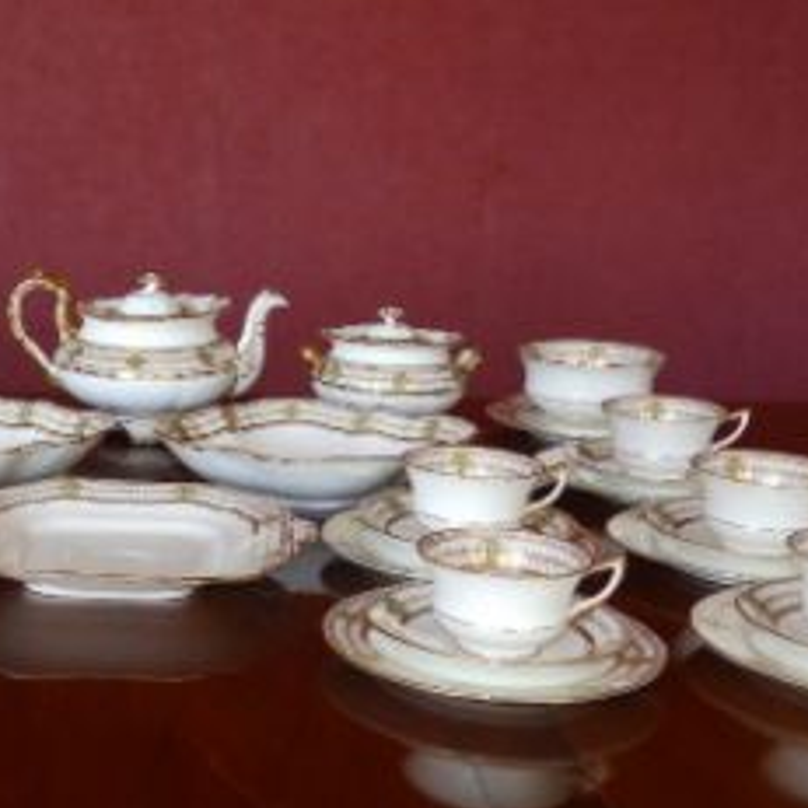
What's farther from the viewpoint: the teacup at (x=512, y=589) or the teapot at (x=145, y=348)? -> The teapot.
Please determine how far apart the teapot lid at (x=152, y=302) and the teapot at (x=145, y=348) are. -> Approximately 5.5cm.
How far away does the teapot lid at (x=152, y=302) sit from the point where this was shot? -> Approximately 186.3cm.
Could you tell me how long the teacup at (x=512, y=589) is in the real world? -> Approximately 10.7cm.
